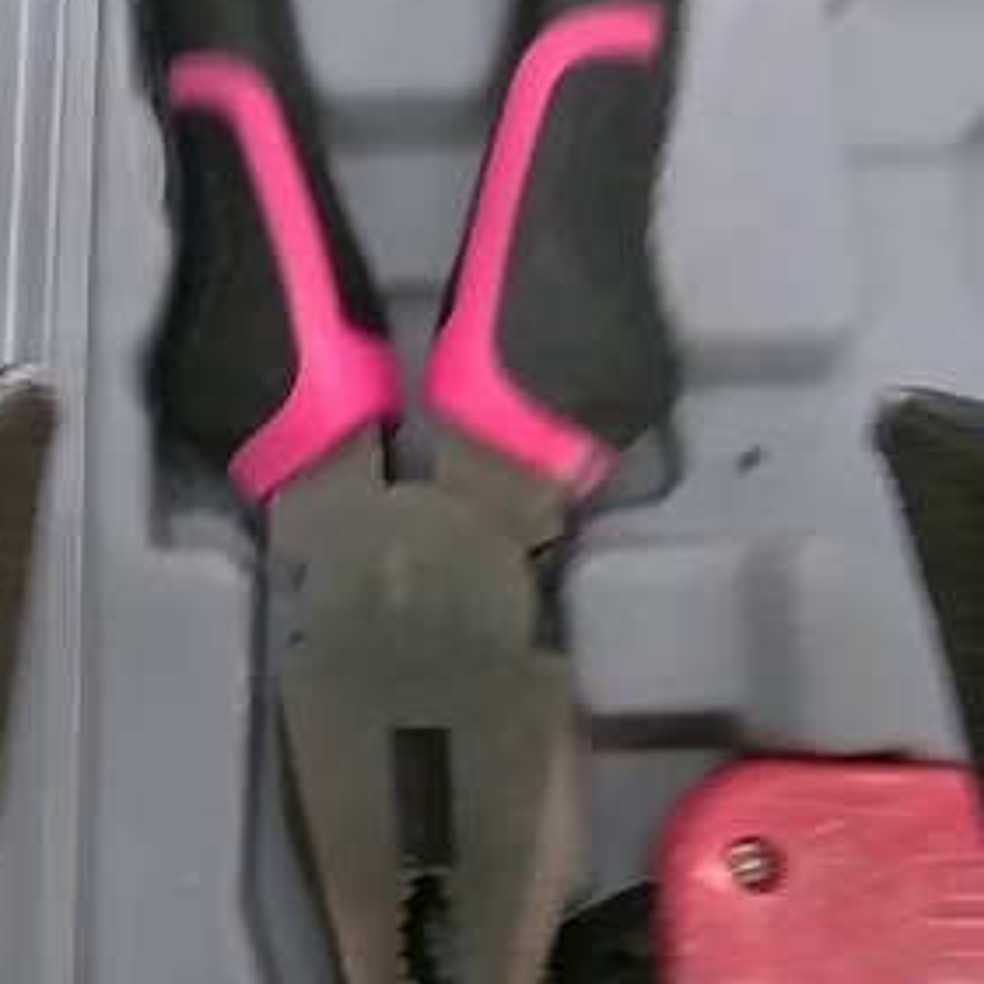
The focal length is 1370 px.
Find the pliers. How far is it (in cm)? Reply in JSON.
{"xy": [425, 695], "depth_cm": 11.9}
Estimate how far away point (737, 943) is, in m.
0.115
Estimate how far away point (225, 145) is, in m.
0.129
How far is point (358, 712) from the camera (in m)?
0.119
